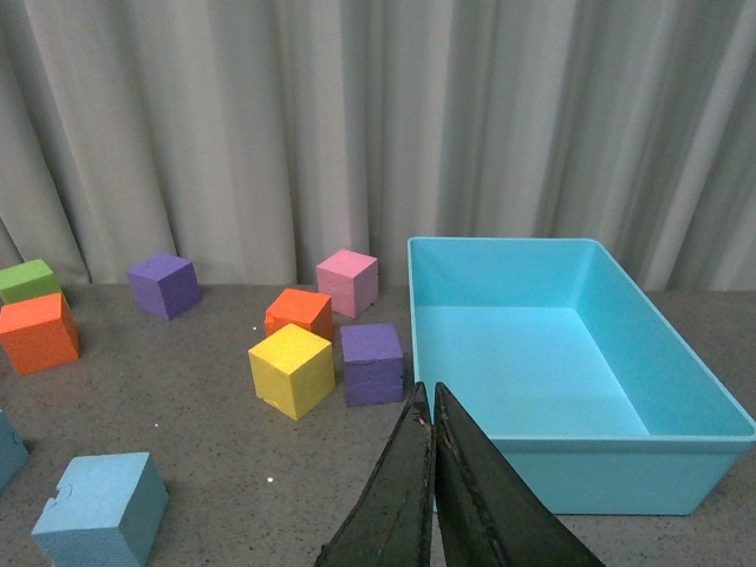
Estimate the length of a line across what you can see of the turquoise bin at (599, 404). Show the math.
Physical size ≈ 37.9 cm
Edge pixels: (432, 238), (701, 500)
Apparent size = √((701 − 432)² + (500 − 238)²) = 376 px
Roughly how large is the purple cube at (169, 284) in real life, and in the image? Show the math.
Physical size ≈ 8.5 cm
Edge pixels: (136, 300), (193, 273)
Apparent size = √((193 − 136)² + (300 − 273)²) = 63 px
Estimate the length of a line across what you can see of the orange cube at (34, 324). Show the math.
Physical size ≈ 8.2 cm
Edge pixels: (28, 300), (47, 367)
Apparent size = √((47 − 28)² + (367 − 300)²) = 70 px
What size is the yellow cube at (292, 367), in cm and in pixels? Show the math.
Physical size ≈ 8.4 cm
Edge pixels: (268, 337), (319, 401)
Apparent size = √((319 − 268)² + (401 − 337)²) = 82 px
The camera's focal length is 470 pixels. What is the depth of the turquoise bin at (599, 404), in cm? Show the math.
Distance from the camera = focal length × physical size ÷ apparent size = 470 × 37.9 ÷ 376 = 47.4 cm
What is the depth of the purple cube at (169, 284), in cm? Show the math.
Distance from the camera = focal length × physical size ÷ apparent size = 470 × 8.5 ÷ 63 = 63.4 cm
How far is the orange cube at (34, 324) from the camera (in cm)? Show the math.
Distance from the camera = focal length × physical size ÷ apparent size = 470 × 8.2 ÷ 70 = 55.1 cm
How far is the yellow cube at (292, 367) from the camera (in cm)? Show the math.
Distance from the camera = focal length × physical size ÷ apparent size = 470 × 8.4 ÷ 82 = 48.1 cm
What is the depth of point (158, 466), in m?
0.424
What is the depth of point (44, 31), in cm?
51.5
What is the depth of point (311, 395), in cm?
47.4
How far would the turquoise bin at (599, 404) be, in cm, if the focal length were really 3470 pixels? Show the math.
Distance from the camera = focal length × physical size ÷ apparent size = 3470 × 37.9 ÷ 376 = 349.8 cm
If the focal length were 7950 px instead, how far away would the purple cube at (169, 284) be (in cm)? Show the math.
Distance from the camera = focal length × physical size ÷ apparent size = 7950 × 8.5 ÷ 63 = 1072.6 cm
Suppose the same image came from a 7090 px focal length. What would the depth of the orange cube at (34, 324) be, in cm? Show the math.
Distance from the camera = focal length × physical size ÷ apparent size = 7090 × 8.2 ÷ 70 = 830.5 cm
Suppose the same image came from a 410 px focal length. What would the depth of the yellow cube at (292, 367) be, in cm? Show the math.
Distance from the camera = focal length × physical size ÷ apparent size = 410 × 8.4 ÷ 82 = 42.0 cm
